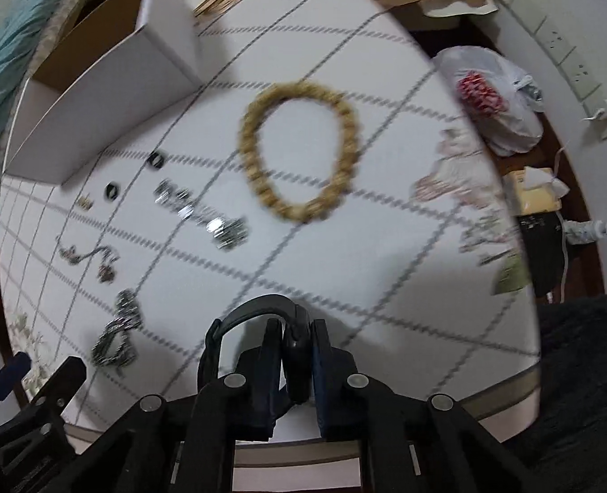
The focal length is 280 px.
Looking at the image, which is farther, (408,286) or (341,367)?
(408,286)

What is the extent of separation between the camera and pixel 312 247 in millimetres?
137

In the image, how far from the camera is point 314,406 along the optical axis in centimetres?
13.2

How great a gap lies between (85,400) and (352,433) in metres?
0.256

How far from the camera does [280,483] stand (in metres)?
0.131

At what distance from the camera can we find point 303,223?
5.48 inches

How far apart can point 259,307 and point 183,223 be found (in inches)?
2.81

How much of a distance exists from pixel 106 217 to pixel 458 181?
23.1cm

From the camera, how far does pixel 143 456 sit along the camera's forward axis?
1.60 inches

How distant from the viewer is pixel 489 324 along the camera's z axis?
0.118m

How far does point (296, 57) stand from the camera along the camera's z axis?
0.147m

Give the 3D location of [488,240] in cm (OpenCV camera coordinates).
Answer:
(9.7, -0.4, 12.1)

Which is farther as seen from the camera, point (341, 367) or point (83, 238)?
point (83, 238)

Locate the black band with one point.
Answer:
(253,311)

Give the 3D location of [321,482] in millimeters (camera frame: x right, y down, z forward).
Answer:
(13, 148, 126)

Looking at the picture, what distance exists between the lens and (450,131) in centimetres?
12.8

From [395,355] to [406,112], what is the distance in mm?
129

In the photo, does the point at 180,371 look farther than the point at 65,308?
No
